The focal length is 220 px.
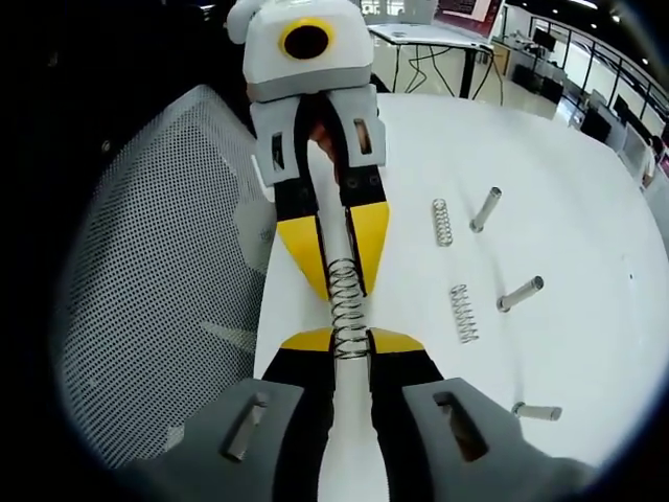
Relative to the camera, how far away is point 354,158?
0.400 feet

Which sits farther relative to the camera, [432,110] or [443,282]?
[432,110]

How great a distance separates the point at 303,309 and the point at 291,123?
153 mm

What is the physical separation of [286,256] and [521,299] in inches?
9.16

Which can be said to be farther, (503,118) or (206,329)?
(503,118)

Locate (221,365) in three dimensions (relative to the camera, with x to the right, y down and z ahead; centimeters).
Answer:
(-11.9, 12.1, 17.0)

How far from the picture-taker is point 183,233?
168 millimetres

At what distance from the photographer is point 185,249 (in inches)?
6.62

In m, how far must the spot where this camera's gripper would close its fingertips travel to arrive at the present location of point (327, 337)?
0.03

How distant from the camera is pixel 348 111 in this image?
0.393ft

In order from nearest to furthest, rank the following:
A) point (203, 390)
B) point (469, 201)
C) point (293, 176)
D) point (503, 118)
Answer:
1. point (293, 176)
2. point (203, 390)
3. point (469, 201)
4. point (503, 118)

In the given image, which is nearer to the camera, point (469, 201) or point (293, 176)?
point (293, 176)

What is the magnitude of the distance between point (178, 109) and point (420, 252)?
0.972ft

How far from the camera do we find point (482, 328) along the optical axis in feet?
0.54

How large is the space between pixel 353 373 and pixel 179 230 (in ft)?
0.65

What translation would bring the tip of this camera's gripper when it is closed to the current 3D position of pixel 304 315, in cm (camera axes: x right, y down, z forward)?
(-3.8, 0.4, 6.6)

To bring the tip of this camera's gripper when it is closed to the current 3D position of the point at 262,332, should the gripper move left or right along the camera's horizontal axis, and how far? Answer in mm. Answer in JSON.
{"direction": "left", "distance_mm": 77}

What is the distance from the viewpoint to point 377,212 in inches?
4.86

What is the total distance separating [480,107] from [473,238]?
1.373 feet

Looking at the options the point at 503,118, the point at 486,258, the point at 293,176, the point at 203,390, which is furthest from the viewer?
the point at 503,118

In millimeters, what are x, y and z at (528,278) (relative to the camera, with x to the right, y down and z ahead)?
(211, 41, 184)

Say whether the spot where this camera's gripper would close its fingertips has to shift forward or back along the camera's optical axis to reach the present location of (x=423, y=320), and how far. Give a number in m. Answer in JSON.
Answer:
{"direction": "forward", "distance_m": 0.052}

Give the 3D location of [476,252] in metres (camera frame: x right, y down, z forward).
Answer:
(0.146, 0.011, 0.210)

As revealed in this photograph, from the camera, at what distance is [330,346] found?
9.3 centimetres

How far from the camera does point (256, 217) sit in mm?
259

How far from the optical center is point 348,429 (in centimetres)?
12.8

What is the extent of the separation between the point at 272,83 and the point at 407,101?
42.1 centimetres
